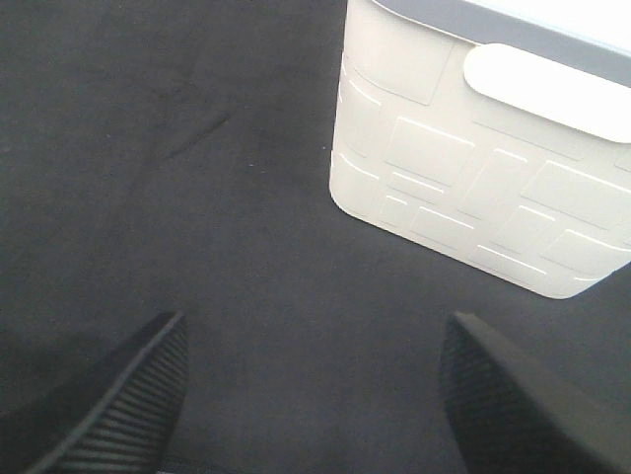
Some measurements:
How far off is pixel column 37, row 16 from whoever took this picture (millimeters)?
499
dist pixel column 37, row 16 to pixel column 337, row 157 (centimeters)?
36.3
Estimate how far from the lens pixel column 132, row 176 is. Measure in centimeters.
40.5
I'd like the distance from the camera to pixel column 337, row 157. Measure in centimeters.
35.8
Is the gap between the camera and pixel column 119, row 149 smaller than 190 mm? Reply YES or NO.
NO.
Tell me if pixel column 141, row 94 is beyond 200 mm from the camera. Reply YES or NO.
YES.
